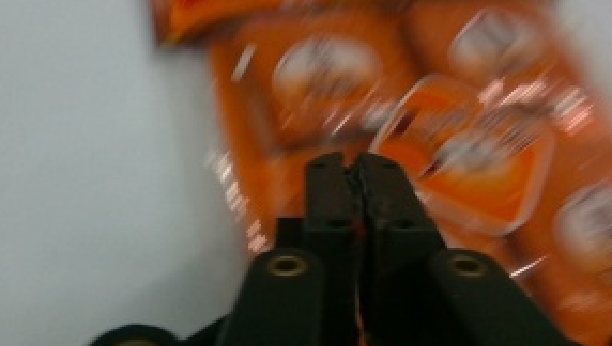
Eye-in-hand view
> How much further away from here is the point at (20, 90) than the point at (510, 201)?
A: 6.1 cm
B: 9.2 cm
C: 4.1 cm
C
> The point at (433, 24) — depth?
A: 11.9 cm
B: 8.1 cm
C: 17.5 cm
C
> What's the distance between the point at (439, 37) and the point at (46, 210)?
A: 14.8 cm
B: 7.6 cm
A
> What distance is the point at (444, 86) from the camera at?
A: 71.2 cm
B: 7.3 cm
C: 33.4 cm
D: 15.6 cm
D
